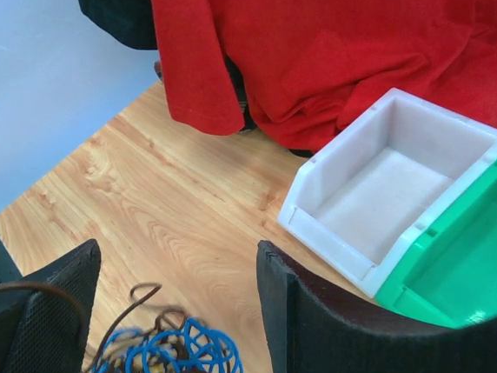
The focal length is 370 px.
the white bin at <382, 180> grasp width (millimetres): 120
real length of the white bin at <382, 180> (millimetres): 185
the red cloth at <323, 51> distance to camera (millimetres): 405
